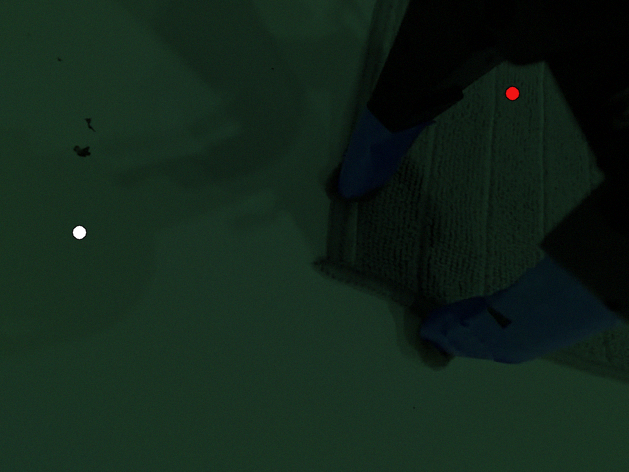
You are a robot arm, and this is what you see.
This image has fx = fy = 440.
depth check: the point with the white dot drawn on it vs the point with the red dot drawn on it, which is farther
the point with the red dot drawn on it

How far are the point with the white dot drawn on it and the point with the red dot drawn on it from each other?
18.9 centimetres

